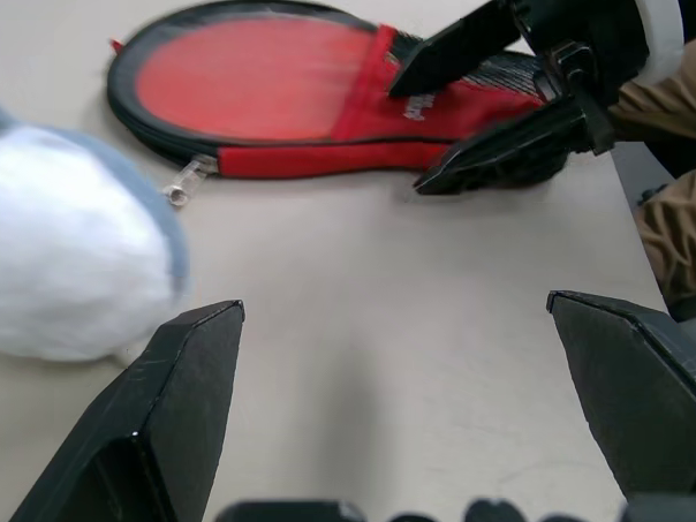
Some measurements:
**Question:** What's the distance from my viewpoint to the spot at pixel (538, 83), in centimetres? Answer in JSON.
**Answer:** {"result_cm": 20.1}

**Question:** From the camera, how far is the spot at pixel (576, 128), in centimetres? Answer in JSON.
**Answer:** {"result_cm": 17.7}

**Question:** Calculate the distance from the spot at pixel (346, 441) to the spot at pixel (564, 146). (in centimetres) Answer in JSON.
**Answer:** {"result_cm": 14.5}

